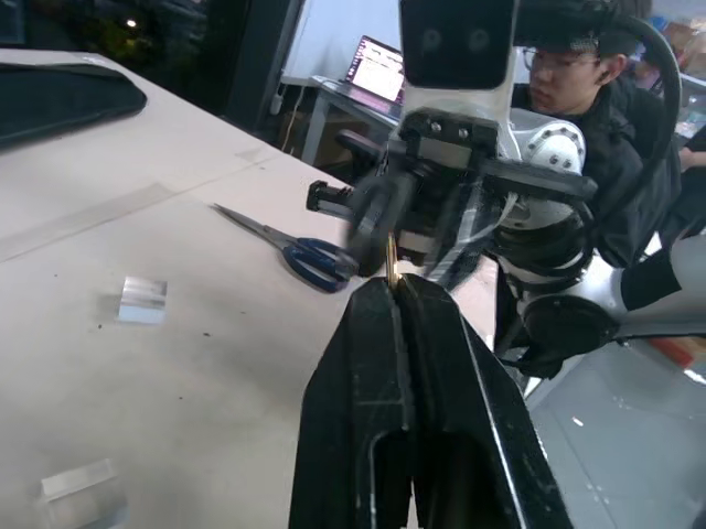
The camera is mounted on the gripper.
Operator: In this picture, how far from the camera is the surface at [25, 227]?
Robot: 33.7 centimetres.
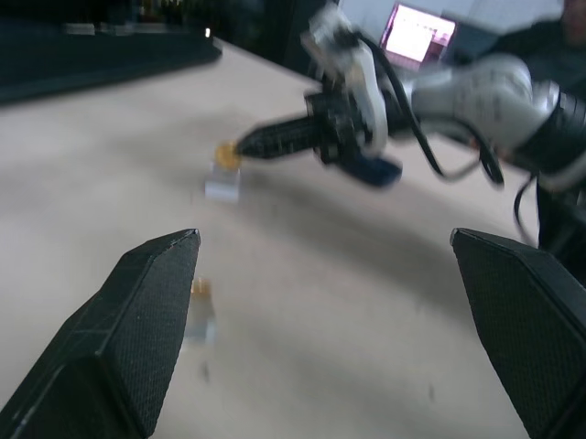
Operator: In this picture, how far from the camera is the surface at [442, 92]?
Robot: 29.4 centimetres.
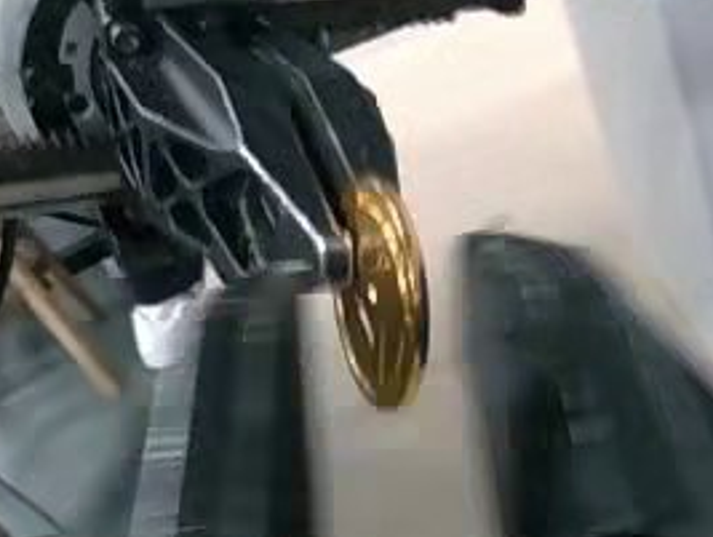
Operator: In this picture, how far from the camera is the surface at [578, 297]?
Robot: 8.3 centimetres.
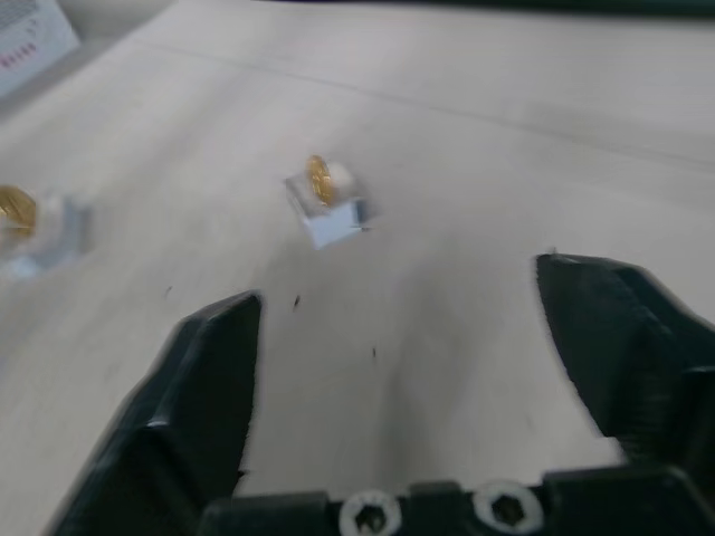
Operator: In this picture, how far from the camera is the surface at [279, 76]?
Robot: 30.1 centimetres.
